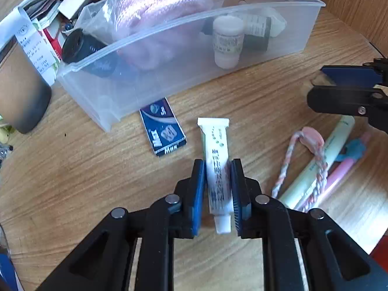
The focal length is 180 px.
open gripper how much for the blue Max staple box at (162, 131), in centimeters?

2.8 centimeters

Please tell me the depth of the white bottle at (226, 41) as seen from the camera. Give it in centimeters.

14.1 centimeters

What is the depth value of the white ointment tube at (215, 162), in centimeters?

12.0 centimeters

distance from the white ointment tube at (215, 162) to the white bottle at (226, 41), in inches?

3.8 inches

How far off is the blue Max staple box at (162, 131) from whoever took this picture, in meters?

0.138 meters

